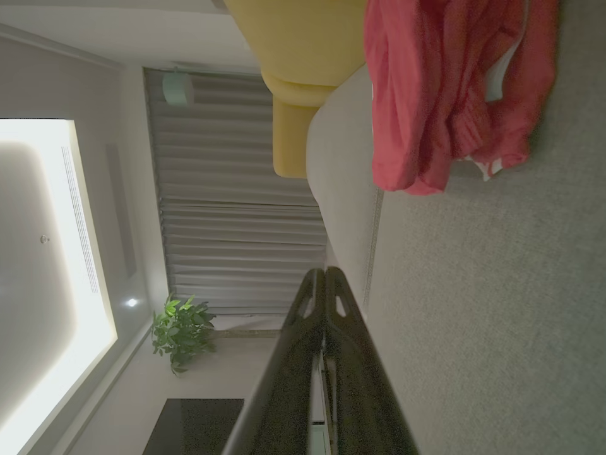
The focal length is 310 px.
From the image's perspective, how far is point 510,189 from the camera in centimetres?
15.8

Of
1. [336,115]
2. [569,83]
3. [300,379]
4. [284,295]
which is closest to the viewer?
[300,379]

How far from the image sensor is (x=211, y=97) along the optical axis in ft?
11.734

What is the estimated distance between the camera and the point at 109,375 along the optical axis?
3.059 meters

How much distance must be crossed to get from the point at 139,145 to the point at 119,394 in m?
2.600

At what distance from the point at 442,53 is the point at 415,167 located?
0.170 ft

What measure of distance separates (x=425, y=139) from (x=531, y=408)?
0.460 ft

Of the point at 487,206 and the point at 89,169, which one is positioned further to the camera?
the point at 89,169

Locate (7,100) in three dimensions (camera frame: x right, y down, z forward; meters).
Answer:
(-1.941, -0.835, 2.127)

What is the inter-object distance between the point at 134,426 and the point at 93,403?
44.6 centimetres

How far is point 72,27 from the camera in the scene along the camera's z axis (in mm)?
1975

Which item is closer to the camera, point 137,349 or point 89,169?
point 89,169

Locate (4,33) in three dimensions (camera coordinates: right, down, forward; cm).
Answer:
(-178.8, -116.0, 193.4)

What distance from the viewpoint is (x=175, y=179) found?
12.525 ft

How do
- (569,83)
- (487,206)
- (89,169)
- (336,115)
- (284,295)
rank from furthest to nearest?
(284,295) > (89,169) > (336,115) > (487,206) > (569,83)

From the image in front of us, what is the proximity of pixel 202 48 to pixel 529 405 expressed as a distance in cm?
282.6

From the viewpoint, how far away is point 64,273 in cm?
251.5

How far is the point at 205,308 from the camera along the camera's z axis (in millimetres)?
3541

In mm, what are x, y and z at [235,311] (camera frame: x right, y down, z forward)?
(-936, 1171, 4318)

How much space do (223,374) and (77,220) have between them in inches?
77.51

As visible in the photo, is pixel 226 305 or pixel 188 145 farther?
pixel 226 305

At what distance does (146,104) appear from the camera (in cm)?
351.6

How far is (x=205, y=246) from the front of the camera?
13.295ft
